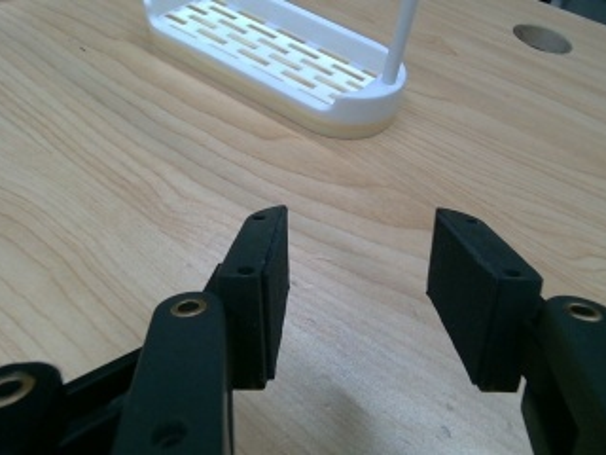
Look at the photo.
Which object lies further away from the lens, the spot at (572, 200) or the spot at (38, 283)?
a. the spot at (572, 200) b. the spot at (38, 283)
=> a.
Can you tell how far the spot at (595, 260) is from the camera?
a. 0.738 m b. 0.363 m c. 1.499 m d. 0.179 m
=> d.
does the camera sit more than 0.1 m from the spot at (63, 207)
a. Yes b. No
=> a.
Which is at a greater distance from the camera, the spot at (158, 65) or the spot at (44, 179)?
a. the spot at (44, 179) b. the spot at (158, 65)
=> b.
How much is the distance from the spot at (595, 260) to the spot at (572, 200)?
a. 0.353 m b. 0.169 m c. 0.081 m d. 0.039 m
=> d.
The spot at (44, 179) is how far from the spot at (38, 283)?
a. 0.053 m b. 0.025 m
=> a.
Less than 0.34 m between the lens and the spot at (582, 137)?
a. No b. Yes
=> b.
